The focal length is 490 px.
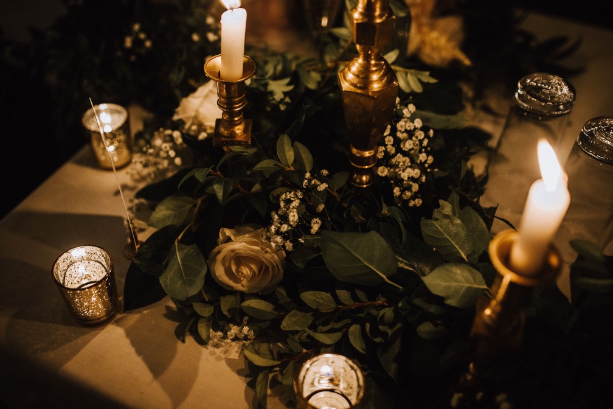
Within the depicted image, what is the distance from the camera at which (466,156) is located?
867 millimetres

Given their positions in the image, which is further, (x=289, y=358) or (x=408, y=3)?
(x=408, y=3)

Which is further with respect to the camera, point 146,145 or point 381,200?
point 146,145

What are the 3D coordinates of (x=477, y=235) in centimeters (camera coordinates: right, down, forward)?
(25, 5, 73)

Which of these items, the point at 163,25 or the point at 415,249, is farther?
the point at 163,25

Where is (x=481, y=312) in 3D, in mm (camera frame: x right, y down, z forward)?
(192, 118, 539)

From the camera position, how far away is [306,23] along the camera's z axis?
1.53 metres

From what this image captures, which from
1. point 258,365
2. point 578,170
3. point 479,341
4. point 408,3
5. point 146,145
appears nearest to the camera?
point 479,341

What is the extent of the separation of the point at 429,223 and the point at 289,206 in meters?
0.21

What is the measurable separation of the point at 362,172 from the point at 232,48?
283 mm

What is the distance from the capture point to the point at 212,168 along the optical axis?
0.87 metres

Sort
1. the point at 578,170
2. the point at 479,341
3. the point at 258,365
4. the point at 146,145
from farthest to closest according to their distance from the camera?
the point at 146,145 → the point at 578,170 → the point at 258,365 → the point at 479,341

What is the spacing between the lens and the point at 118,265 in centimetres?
92

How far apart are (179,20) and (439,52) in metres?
0.69

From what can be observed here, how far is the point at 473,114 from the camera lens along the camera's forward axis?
125cm

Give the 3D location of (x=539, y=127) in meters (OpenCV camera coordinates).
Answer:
(0.49, -0.16, 1.03)

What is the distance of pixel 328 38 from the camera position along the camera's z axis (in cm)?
106

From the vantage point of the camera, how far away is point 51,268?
902mm

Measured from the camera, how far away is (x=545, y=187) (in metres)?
0.45

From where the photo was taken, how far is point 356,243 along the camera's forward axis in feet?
2.14

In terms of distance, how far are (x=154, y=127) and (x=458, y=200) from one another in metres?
0.73

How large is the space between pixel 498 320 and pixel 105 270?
0.61 m

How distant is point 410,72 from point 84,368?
0.77 metres
